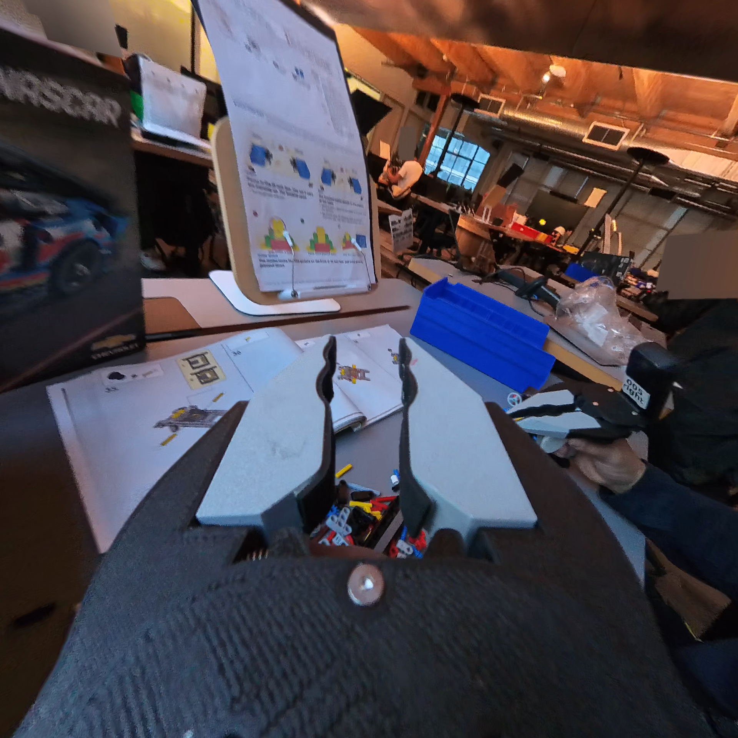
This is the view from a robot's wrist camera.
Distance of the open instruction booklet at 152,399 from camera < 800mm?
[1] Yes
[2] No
1
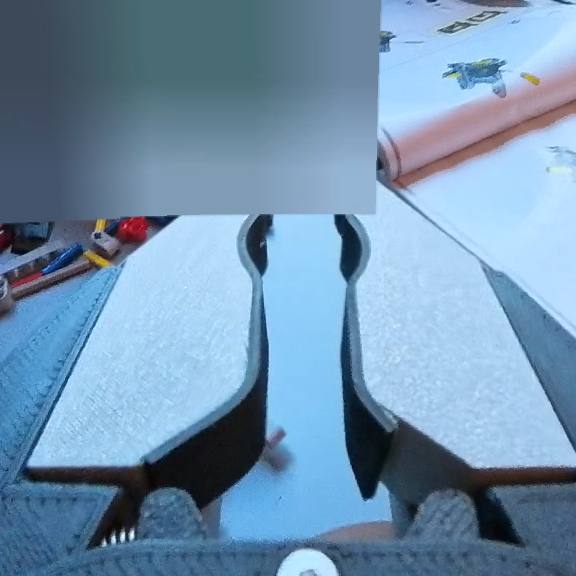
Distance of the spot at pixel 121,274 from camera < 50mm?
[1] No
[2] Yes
1
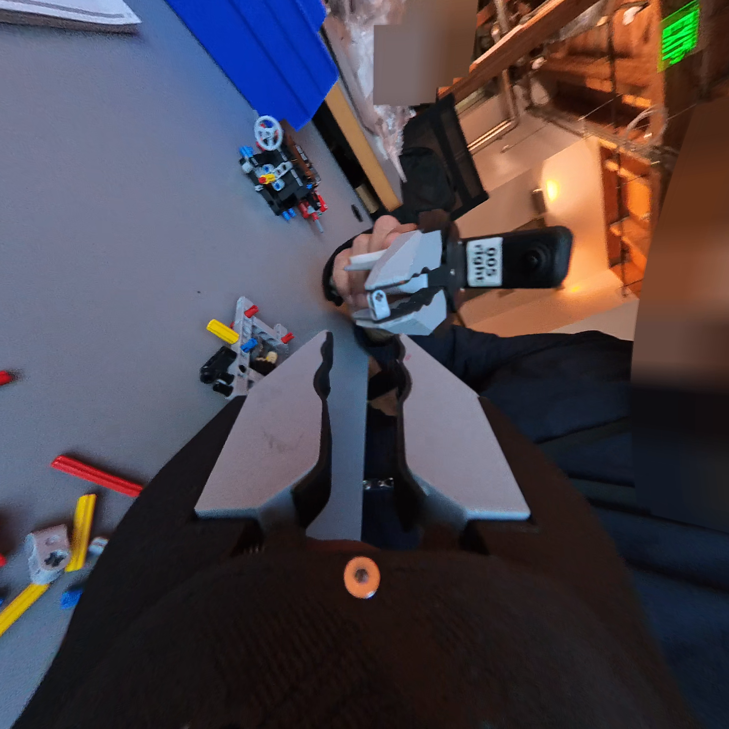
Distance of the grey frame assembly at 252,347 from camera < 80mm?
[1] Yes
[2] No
2
